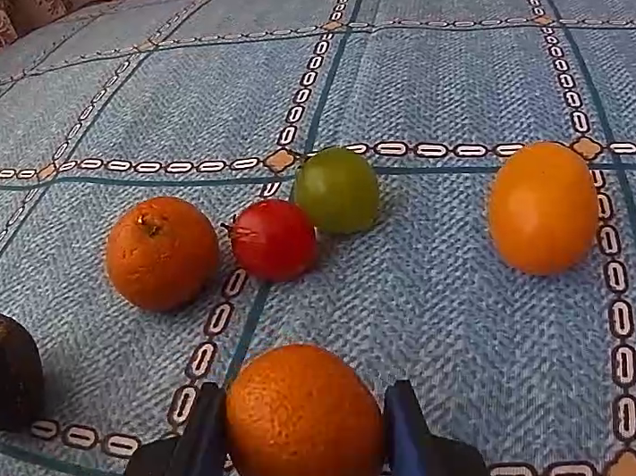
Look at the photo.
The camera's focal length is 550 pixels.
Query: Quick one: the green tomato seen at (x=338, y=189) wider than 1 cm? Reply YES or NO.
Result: YES
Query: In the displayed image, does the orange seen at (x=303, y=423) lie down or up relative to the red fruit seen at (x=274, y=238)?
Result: down
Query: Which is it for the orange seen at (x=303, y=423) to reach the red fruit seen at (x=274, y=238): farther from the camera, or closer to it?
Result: farther
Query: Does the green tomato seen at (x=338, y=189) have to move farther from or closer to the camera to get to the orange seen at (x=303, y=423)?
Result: closer
